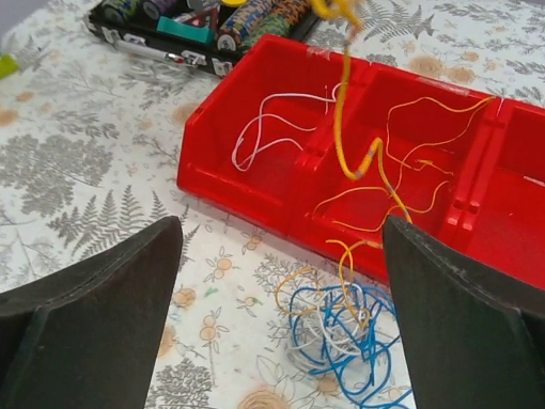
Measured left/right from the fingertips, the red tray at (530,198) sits 22.7 cm to the right.
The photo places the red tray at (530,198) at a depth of 38.3 cm.
